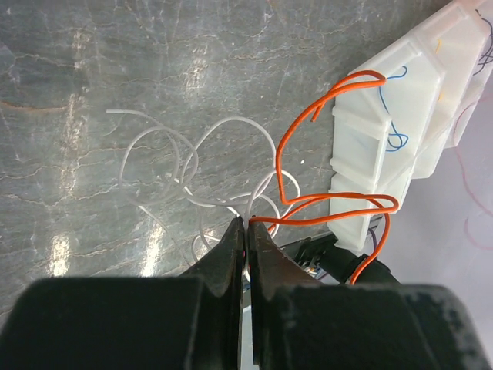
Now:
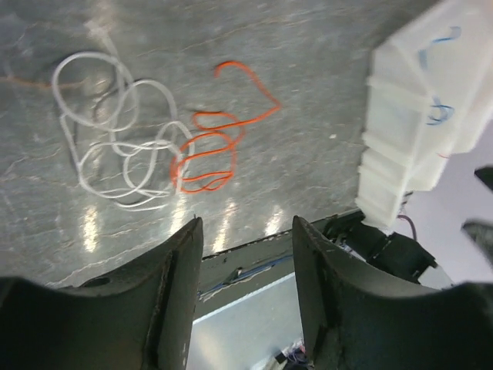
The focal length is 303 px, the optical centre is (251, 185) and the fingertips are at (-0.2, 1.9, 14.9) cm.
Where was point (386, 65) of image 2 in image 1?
[347, 97]
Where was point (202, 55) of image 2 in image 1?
[178, 85]
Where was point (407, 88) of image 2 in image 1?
[366, 118]
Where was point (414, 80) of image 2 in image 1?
[372, 111]
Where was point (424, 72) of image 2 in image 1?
[380, 104]
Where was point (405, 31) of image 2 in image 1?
[363, 68]
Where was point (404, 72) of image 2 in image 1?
[362, 104]
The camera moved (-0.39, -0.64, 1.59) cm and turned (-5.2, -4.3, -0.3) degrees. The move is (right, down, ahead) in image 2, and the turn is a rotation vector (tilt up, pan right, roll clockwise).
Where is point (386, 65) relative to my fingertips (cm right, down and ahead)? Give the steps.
In image 1: (347, 97)
Lens distortion: small
Corrected for the turn = (347, 97) rotated by (5.2, 4.3, 0.3) degrees = (377, 64)
Shift in x = 377 - 386 = -9 px, too small to triangulate
Depth by eye ~ 32.0 cm
Right of the camera ~ 14.4 cm
Down from the camera ~ -12.9 cm
From the fingertips = (right, down, depth) - fingertips = (14.4, -12.9, 32.0) - (-0.2, 1.9, 14.9) = (14.6, -14.8, 17.1) cm
Would the fingertips close on that exact spot? no
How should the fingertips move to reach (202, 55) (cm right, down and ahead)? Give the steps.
In image 1: (178, 85)
Lens distortion: small
Corrected for the turn = (178, 85) rotated by (5.2, 4.3, 0.3) degrees = (200, 55)
Shift in x = 200 - 202 = -2 px, too small to triangulate
Depth by eye ~ 20.4 cm
Right of the camera = (x - centre x) * depth / focal length = (202 - 251) * 20.4 / 303 = -3.3 cm
Down from the camera = (y - centre y) * depth / focal length = (55 - 185) * 20.4 / 303 = -8.8 cm
From the fingertips = (right, down, depth) - fingertips = (-3.3, -8.8, 20.4) - (-0.2, 1.9, 14.9) = (-3.1, -10.7, 5.5) cm
Would the fingertips close on that exact spot? no
